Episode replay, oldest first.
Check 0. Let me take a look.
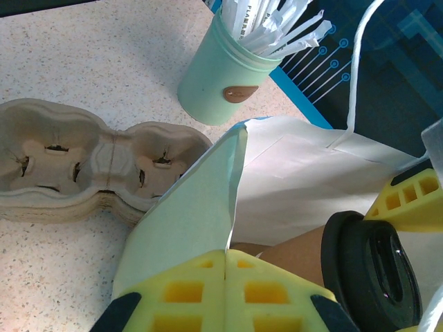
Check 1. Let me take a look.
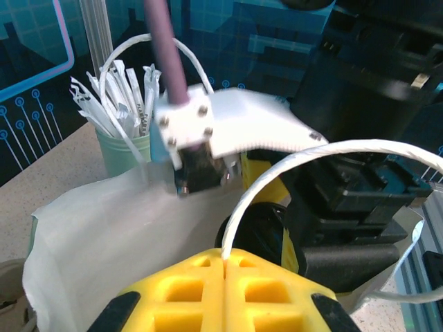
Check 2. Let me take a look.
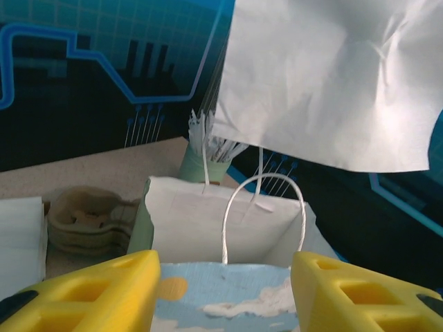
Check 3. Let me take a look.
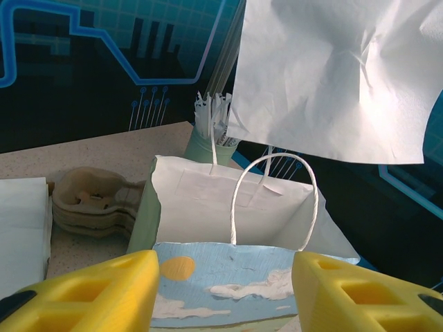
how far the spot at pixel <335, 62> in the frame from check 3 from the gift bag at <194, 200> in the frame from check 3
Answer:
21.2 cm
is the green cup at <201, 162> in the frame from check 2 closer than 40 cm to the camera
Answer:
no
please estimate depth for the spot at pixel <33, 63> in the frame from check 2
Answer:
47.6 cm
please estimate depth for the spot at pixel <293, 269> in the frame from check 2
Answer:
9.0 cm
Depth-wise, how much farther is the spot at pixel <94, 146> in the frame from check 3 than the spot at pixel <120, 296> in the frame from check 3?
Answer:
58.7 cm
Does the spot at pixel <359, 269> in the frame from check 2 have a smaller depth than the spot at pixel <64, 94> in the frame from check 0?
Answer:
yes
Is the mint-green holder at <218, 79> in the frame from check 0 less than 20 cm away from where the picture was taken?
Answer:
no
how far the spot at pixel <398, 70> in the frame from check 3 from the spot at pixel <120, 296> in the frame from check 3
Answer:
26.3 cm
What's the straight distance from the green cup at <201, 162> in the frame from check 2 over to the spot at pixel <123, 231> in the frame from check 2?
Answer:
21.6 cm
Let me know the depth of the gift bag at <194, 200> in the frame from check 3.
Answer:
33.1 cm
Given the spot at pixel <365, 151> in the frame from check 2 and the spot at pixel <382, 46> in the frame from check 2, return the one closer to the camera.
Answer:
the spot at pixel <382, 46> in the frame from check 2
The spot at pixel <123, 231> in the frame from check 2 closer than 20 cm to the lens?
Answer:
no
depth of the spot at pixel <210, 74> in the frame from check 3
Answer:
84.7 cm
